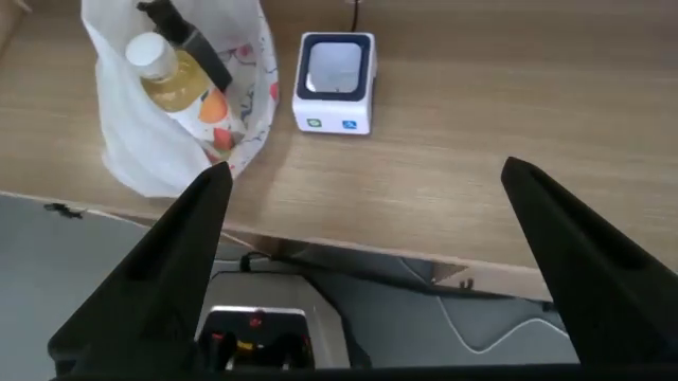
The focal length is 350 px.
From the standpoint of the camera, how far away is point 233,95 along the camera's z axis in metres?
0.448

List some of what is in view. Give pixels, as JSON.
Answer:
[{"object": "white cap", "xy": [148, 50]}]
